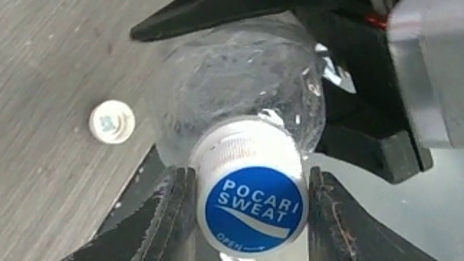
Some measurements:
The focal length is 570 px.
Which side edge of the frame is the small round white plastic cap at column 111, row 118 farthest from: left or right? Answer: right
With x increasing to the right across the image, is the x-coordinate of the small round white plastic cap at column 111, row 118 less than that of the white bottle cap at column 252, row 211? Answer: yes
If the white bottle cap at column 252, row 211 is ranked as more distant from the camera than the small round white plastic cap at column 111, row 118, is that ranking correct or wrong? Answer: wrong
